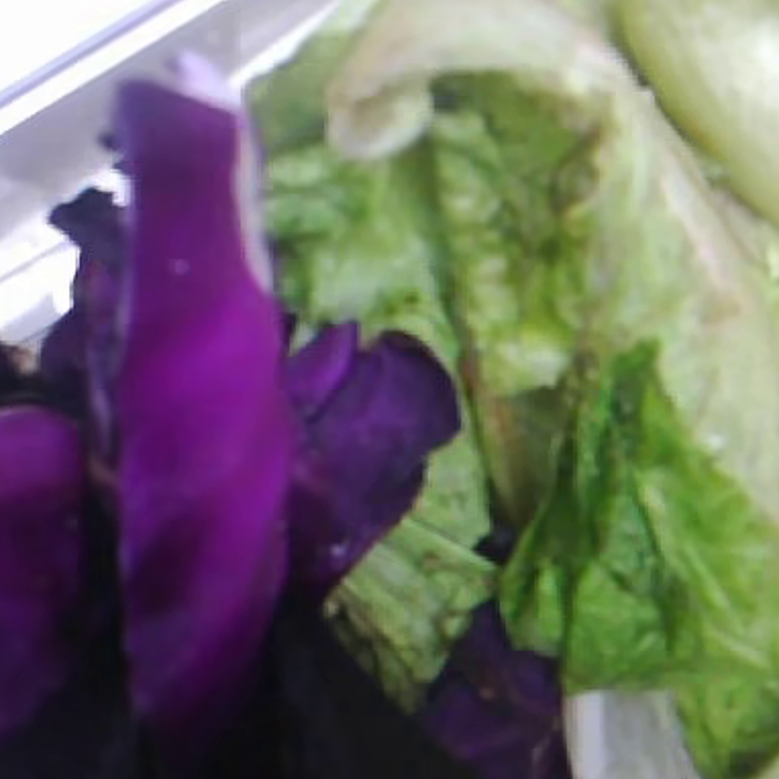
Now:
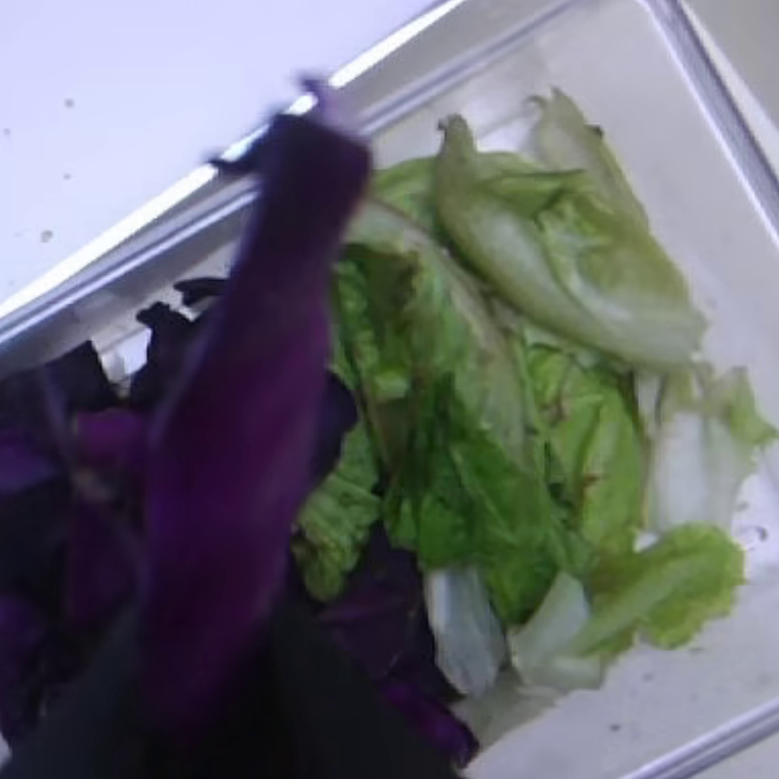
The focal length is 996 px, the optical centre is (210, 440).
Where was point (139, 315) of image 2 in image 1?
[55, 214]
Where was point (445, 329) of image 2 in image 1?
[646, 253]
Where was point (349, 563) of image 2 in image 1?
[429, 670]
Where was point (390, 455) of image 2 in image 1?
[517, 489]
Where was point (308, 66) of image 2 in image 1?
out of view
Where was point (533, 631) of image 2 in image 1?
out of view
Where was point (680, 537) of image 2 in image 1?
out of view
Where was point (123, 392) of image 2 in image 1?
[27, 364]
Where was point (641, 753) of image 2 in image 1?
out of view
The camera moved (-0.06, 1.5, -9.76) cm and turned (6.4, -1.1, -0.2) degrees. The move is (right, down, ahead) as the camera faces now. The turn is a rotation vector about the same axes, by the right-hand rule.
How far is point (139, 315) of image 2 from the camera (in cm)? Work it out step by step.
Same point in image 1: (55, 214)
Lens distortion: small
With the camera's turn undone = (55, 214) rotated by (-6.4, 1.1, 0.2) degrees = (78, 329)
Shift in x = 78 - 139 = -61 px
Pixels from centre = 78 - 210 = -132 px
Depth = (focal length · move right - pixels from centre · move ahead) / shift = (996 · (-0.06) - (-132) · (-9.76)) / (-61) = (-59.76 - 1288.32) / (-61) = -1348.08 / (-61) = 22.1 cm
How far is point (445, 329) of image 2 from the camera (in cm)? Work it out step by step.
Same point in image 1: (646, 253)
Lens distortion: small
With the camera's turn undone = (646, 253) rotated by (-6.4, 1.1, 0.2) degrees = (663, 367)
Shift in x = 663 - 445 = 218 px
Pixels from centre = 663 - 210 = 453 px
Depth = (focal length · move right - pixels from centre · move ahead) / shift = (996 · (-0.06) - 453 · (-9.76)) / 218 = (-59.76 - (-4421.28)) / 218 = 4361.52 / 218 = 20.0 cm
